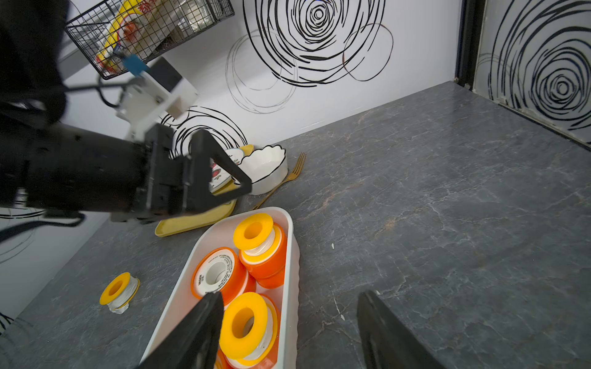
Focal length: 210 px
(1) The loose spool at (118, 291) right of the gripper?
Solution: No.
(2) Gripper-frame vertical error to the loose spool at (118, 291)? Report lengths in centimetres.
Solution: down: 24.4
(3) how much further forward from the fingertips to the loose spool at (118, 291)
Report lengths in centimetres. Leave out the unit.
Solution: 18.9
